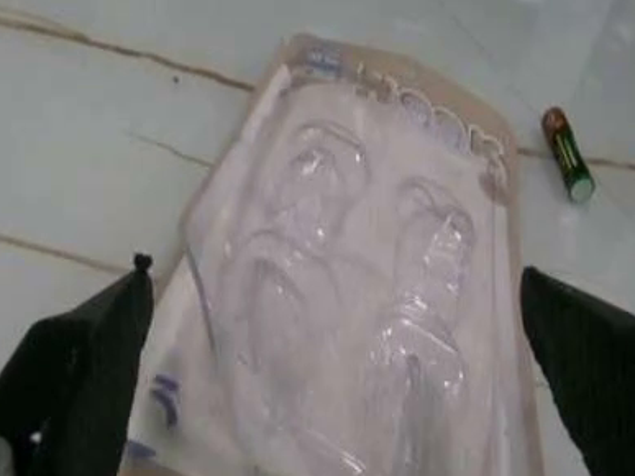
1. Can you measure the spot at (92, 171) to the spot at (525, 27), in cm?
27.4
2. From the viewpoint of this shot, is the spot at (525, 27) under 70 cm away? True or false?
True
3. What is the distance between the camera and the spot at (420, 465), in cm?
14.1
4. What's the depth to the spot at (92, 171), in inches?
7.2
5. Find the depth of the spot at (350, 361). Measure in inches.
5.9
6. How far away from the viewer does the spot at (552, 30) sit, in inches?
13.7
